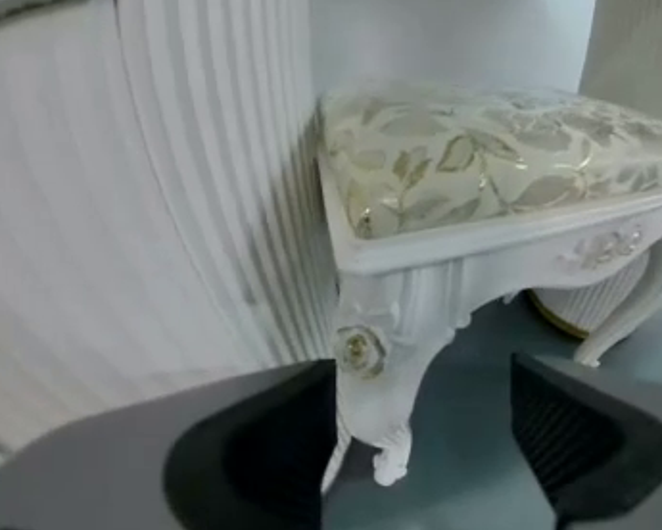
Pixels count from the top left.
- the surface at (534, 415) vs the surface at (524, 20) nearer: The surface at (534, 415)
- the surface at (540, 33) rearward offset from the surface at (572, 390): 320 mm
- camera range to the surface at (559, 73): 404 mm
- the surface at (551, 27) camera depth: 353 mm
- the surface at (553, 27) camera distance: 351 mm
